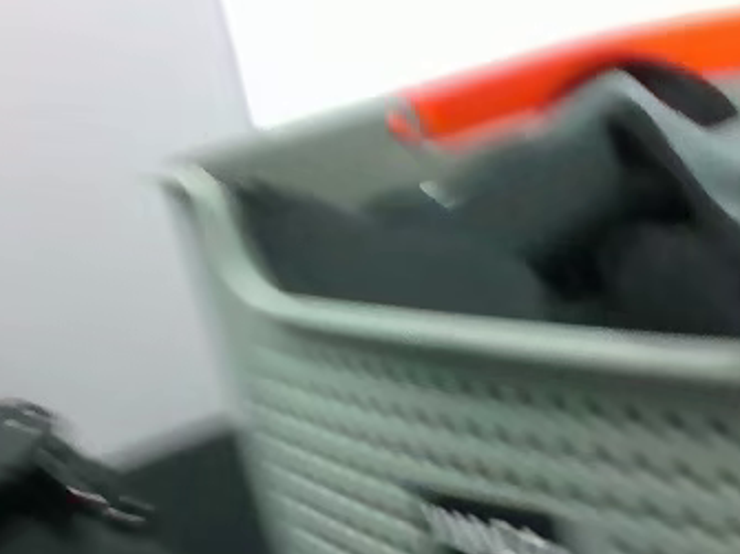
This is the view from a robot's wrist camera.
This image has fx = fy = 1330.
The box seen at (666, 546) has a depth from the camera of 0.276 m.
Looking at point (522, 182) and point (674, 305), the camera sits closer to point (674, 305).
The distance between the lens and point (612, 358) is 0.263 m.
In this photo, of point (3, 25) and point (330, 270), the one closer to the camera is point (330, 270).
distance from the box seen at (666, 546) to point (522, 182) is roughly 0.124 m
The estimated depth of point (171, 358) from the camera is 0.884 m.
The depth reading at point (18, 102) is 0.812 m.
